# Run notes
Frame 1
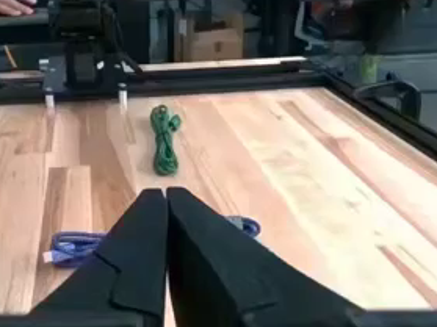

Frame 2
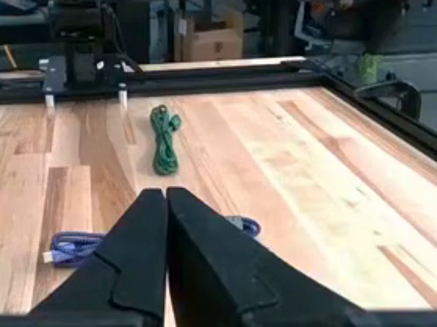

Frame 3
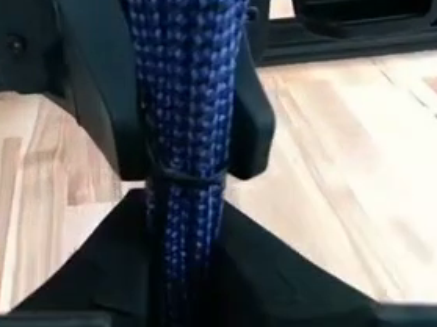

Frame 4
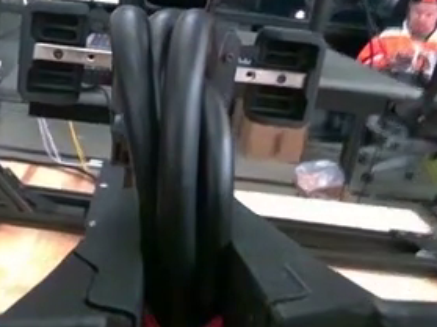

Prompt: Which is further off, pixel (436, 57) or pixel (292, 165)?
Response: pixel (292, 165)

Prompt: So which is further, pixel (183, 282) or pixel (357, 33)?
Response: pixel (357, 33)

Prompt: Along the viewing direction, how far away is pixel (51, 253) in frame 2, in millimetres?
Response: 377 millimetres

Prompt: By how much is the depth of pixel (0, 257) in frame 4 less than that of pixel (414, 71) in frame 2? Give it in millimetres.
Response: 3154 millimetres

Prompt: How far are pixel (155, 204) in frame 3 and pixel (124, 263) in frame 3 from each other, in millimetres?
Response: 13 millimetres

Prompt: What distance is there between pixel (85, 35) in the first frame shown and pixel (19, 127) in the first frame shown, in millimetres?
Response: 174 millimetres

